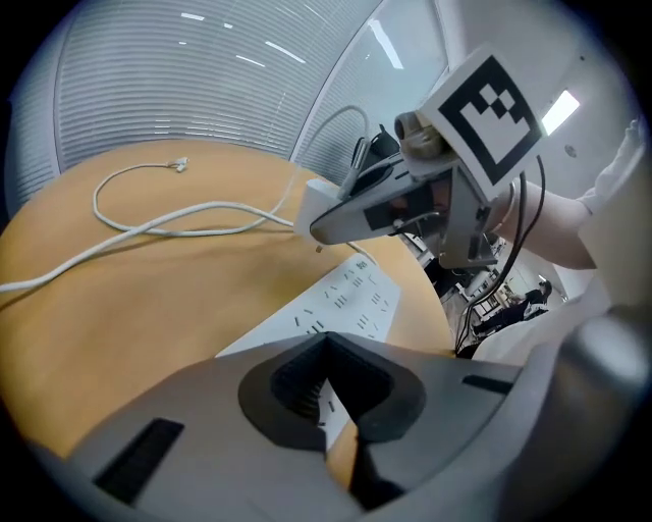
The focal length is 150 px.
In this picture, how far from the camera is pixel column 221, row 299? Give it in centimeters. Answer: 11.7 cm.
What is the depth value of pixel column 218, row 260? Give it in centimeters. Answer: 14.2 cm.
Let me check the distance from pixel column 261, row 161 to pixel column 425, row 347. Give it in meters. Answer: 0.654 m.
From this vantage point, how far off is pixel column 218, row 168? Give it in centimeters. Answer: 29.1 cm.
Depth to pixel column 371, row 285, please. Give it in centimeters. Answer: 18.0 cm.
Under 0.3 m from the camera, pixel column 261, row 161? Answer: No.
